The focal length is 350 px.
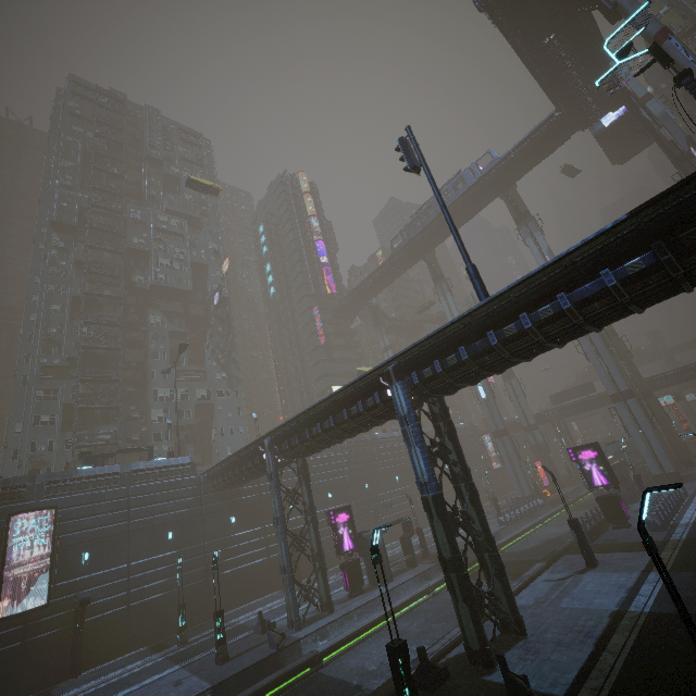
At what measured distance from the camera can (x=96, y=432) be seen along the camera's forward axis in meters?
41.2

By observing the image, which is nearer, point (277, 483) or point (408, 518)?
point (277, 483)

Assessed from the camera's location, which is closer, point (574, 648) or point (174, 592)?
point (574, 648)

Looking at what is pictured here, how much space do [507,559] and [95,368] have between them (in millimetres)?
51408

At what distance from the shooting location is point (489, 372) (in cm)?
1464

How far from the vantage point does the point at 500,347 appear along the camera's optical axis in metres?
13.1

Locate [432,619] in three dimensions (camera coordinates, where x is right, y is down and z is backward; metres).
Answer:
(5.10, 16.41, -21.05)

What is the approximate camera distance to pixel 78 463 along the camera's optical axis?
39000 mm

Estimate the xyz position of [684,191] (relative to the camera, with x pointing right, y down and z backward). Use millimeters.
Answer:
(9181, -4257, -9492)

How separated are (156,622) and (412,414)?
28831 mm

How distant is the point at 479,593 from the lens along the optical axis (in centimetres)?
1377

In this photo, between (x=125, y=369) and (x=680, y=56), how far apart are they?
63.0 metres

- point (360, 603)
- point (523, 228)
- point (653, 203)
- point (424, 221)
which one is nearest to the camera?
point (653, 203)

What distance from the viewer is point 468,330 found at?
13875 mm

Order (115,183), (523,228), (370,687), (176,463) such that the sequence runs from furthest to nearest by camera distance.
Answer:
(115,183)
(523,228)
(176,463)
(370,687)

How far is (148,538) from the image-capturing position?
2981 cm

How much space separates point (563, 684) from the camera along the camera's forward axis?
10.8 m

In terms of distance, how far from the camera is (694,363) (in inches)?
1896

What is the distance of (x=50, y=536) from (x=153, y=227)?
4670cm

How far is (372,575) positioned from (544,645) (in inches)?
655

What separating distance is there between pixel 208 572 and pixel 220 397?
27.1m

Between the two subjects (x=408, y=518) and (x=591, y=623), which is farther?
(x=408, y=518)

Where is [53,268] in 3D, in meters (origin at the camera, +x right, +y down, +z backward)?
(-40.42, -10.98, -47.81)
